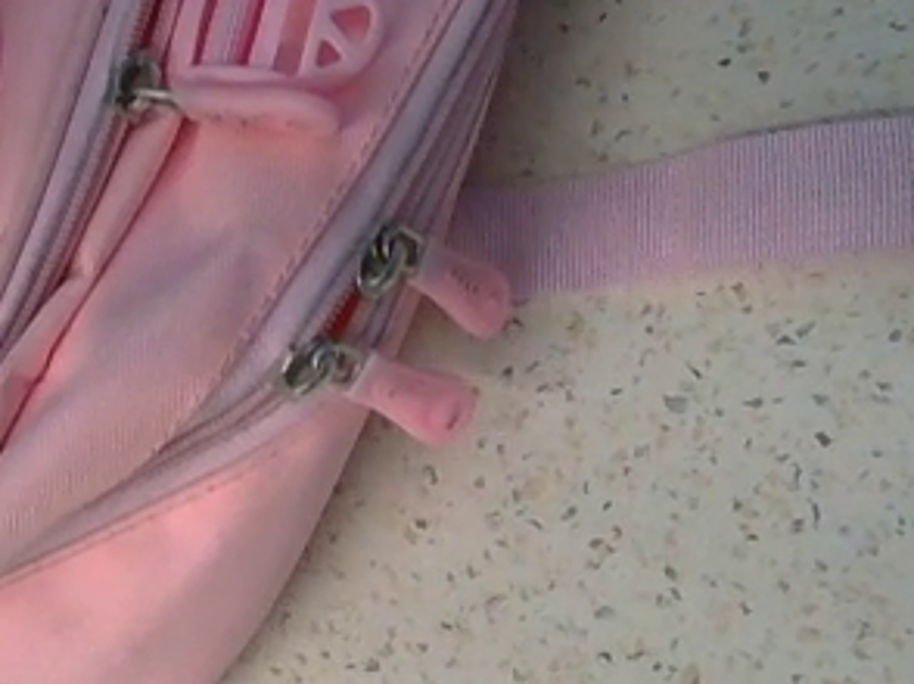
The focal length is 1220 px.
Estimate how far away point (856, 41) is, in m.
0.236
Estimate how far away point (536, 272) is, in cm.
25.8
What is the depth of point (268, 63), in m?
0.186
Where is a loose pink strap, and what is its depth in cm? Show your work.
Pixel: (784, 194)
Edges: (774, 133), (786, 266)
Span in pixels = sqrt((786 - 774)^2 + (266 - 133)^2) = 134 px
Actual span: about 2.7 cm
Distance from the camera = focal length * actual span / span in pixels = 1220 * 2.7 / 134 = 24.6 cm
